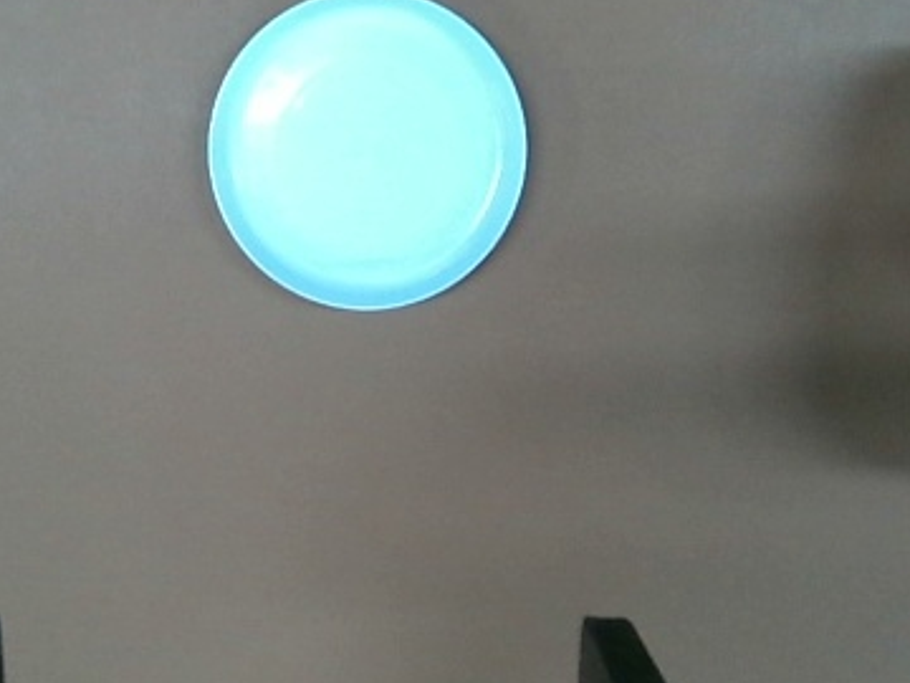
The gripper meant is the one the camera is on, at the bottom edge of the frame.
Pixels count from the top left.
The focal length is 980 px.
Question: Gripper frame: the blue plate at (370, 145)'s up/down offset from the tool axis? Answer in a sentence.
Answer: Moving 11.8 centimeters up aligns it.

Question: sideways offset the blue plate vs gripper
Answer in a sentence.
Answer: It's 2.1 centimeters right.

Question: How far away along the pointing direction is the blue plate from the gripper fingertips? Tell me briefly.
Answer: Approximately 42.9 centimeters.

